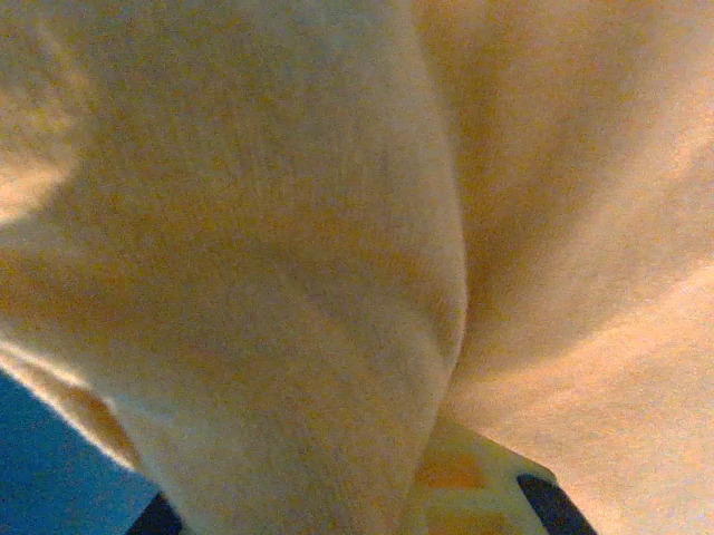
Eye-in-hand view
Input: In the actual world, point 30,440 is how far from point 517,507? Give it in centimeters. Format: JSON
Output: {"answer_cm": 25.4}
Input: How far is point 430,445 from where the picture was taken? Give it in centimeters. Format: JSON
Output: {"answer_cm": 7.1}
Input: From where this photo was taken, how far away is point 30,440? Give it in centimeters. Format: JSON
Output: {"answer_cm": 21.8}
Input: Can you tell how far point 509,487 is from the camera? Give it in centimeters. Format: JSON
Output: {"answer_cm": 5.9}
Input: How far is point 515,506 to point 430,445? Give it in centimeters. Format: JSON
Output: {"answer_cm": 1.8}
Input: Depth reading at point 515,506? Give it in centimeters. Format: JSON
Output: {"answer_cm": 5.5}
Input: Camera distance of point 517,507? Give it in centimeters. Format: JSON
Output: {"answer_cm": 5.5}
